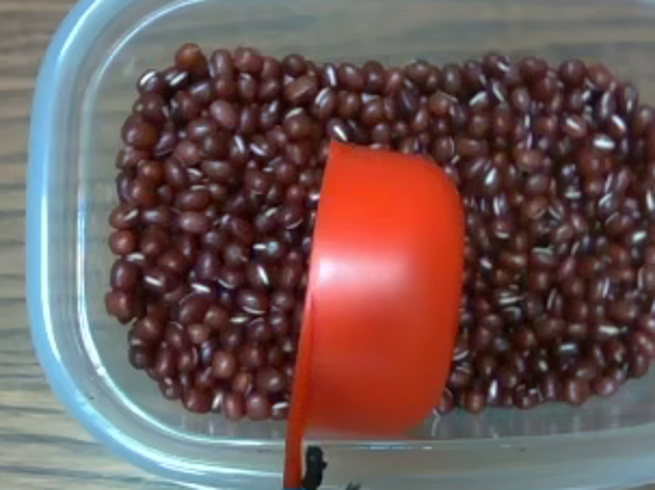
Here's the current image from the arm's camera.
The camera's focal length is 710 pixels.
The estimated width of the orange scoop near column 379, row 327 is 2.9 cm.
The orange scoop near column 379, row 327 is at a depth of 12.8 cm.
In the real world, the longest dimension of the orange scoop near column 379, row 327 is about 5.5 cm.
